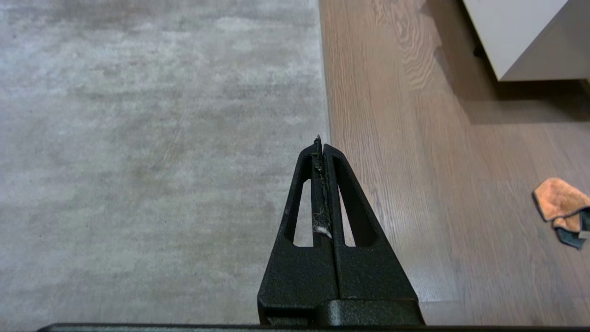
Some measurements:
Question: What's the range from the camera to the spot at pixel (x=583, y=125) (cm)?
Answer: 86

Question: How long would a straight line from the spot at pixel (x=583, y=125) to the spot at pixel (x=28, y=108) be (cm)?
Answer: 166

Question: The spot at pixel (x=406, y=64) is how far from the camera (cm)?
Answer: 98

